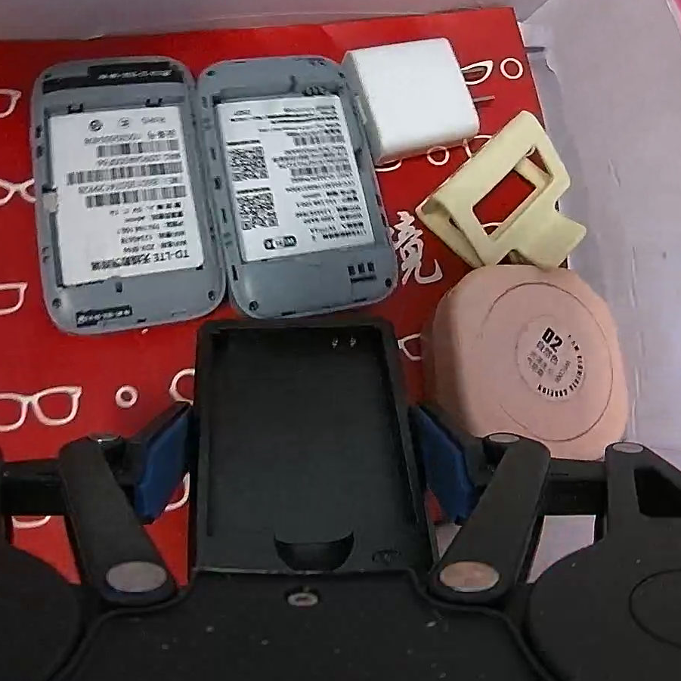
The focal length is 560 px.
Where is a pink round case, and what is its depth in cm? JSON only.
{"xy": [530, 361], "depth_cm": 17.6}
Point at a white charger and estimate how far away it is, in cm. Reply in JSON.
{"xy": [413, 104], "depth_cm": 19.6}
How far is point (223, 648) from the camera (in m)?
0.047
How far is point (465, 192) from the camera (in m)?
0.187
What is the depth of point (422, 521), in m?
0.114
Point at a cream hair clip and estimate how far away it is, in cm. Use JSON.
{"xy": [508, 202], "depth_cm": 19.5}
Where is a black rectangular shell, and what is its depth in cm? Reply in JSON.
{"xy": [304, 429], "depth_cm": 13.0}
